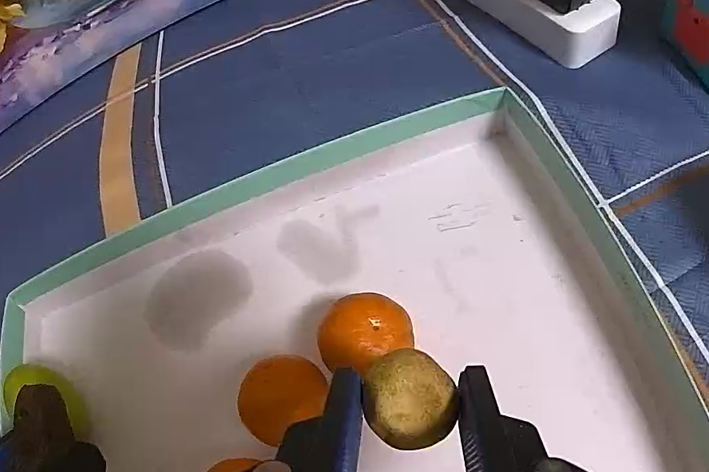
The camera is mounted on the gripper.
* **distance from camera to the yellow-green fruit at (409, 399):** 4.2 inches.
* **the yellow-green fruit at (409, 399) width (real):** 1.0 inches.
